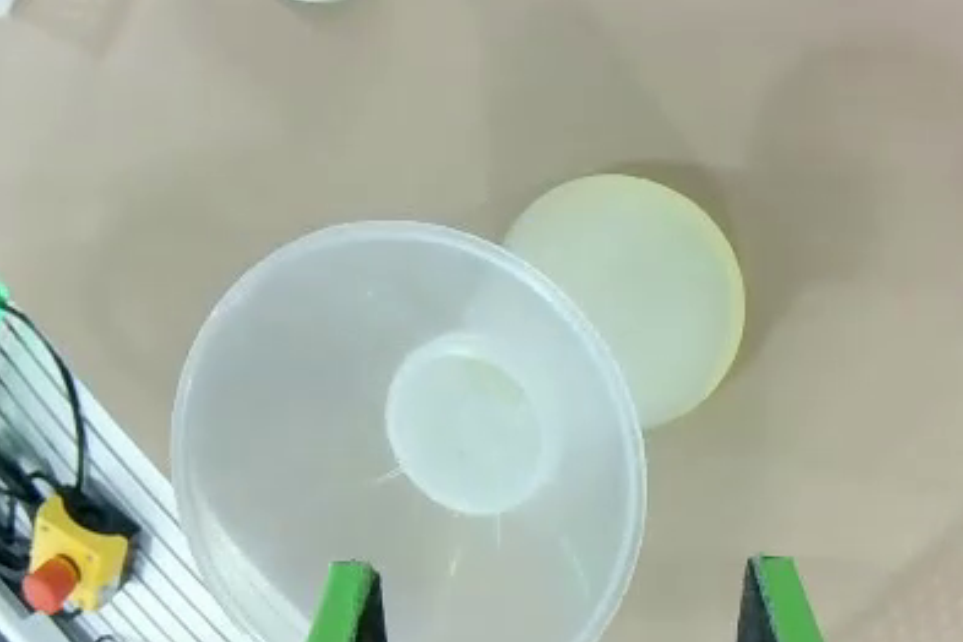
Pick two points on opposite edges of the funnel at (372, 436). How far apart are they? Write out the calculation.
Actual size ≈ 9.8 cm
Edges: (207, 323), (617, 605)
Size in the image = √((617 - 207)² + (605 - 323)²) = 498 px
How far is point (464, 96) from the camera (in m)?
0.364
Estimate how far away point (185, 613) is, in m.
0.716
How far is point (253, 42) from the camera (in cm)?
38.9
